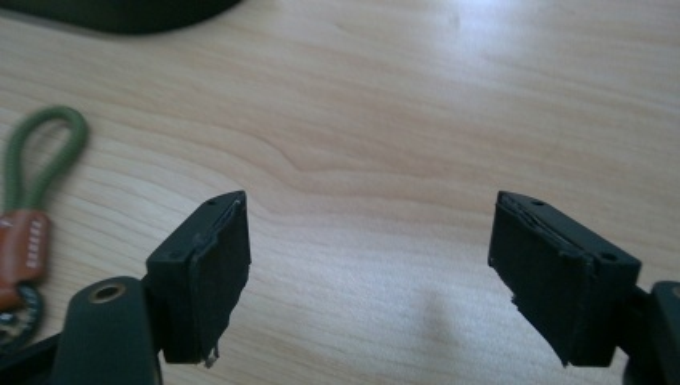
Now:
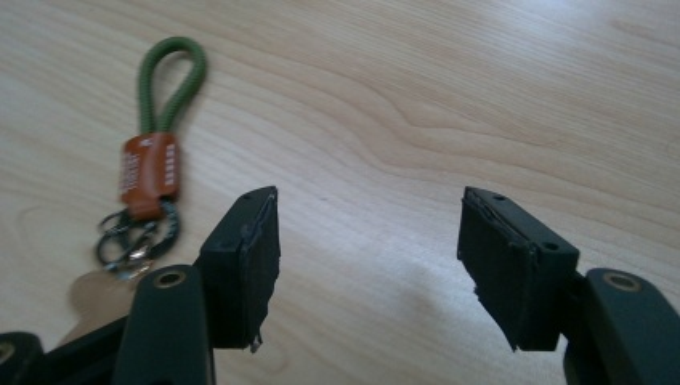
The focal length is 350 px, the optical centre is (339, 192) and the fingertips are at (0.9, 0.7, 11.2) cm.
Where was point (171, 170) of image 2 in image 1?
[34, 250]
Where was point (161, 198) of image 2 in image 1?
[19, 284]
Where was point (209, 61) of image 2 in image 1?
[91, 127]
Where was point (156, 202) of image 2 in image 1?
[13, 290]
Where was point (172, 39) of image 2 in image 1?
[45, 108]
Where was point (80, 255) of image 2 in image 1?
out of view
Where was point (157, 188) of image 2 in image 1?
[16, 273]
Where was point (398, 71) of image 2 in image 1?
[286, 118]
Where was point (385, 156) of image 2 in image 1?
[273, 205]
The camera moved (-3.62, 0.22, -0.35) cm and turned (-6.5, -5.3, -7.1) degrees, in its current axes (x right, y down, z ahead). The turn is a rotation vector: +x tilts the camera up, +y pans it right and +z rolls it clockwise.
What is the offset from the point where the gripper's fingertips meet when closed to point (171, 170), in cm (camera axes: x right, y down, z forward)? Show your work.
Same point in image 1: (34, 250)
Lens distortion: small
Without the rotation = (34, 250) rotated by (6.5, 5.3, 7.1) degrees = (86, 174)
Parallax in x = 86 − 171 = -85 px
Pixels from centre = 86 − 339 = -253 px
Depth = (focal length × move right − pixels from centre × move ahead) / parallax = (350 × (-3.62) − (-253) × (-0.35)) / (-85) = (-1267 − 88.55) / (-85) = -1355.55 / (-85) = 15.9 cm
Right of the camera = (x − centre x) × depth / focal length = (171 − 339) × 15.9 / 350 = -7.6 cm
Down from the camera = (y − centre y) × depth / focal length = (170 − 192) × 15.9 / 350 = -1.0 cm
Offset = (right, down, depth) − fingertips = (-7.6, -1.0, 15.9) − (0.9, 0.7, 11.2) = (-8.5, -1.7, 4.7) cm
If I closed now, would that point be between the fingertips? no
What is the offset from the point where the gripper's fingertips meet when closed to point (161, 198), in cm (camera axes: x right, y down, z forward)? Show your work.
Same point in image 1: (19, 284)
Lens distortion: small
Without the rotation = (19, 284) rotated by (6.5, 5.3, 7.1) degrees = (73, 203)
Parallax in x = 73 − 161 = -88 px
Pixels from centre = 73 − 339 = -266 px
Depth = (focal length × move right − pixels from centre × move ahead) / parallax = (350 × (-3.62) − (-266) × (-0.35)) / (-88) = (-1267 − 93.1) / (-88) = -1360.1 / (-88) = 15.5 cm
Right of the camera = (x − centre x) × depth / focal length = (161 − 339) × 15.5 / 350 = -7.9 cm
Down from the camera = (y − centre y) × depth / focal length = (198 − 192) × 15.5 / 350 = 0.3 cm
Offset = (right, down, depth) − fingertips = (-7.9, 0.3, 15.5) − (0.9, 0.7, 11.2) = (-8.8, -0.4, 4.3) cm
If I closed now, would that point be between the fingertips? no
